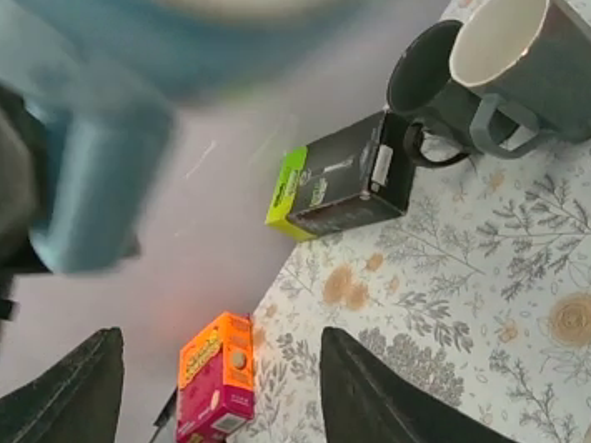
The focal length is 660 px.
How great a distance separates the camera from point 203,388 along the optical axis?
0.752m

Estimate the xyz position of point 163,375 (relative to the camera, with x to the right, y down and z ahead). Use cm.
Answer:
(-17.9, 20.9, 86.8)

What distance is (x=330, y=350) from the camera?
0.434ft

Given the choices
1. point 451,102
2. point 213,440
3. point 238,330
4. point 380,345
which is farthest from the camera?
point 238,330

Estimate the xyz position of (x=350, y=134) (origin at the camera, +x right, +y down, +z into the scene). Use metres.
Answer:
(0.056, -0.092, 0.707)

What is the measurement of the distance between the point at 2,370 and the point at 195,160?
0.361m

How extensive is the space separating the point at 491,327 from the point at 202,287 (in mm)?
421

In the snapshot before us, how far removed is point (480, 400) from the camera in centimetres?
49.3

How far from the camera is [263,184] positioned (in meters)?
0.816

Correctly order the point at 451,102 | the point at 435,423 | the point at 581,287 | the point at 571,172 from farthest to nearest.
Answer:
1. the point at 451,102
2. the point at 571,172
3. the point at 581,287
4. the point at 435,423

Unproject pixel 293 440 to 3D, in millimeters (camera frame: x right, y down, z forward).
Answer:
(-2, 219, 646)

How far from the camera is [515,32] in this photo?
48.9cm

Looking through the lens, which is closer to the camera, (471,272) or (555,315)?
(555,315)

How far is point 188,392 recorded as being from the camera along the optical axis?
776 millimetres

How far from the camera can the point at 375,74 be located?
0.819 meters

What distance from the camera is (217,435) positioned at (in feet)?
2.419

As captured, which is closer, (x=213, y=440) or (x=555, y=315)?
(x=555, y=315)

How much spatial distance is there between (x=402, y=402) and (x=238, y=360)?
67.7cm

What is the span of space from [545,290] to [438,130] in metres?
0.167

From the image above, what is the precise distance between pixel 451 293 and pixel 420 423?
48.9 cm

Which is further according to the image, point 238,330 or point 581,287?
point 238,330

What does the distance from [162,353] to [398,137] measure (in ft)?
1.388

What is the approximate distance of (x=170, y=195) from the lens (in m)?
0.779
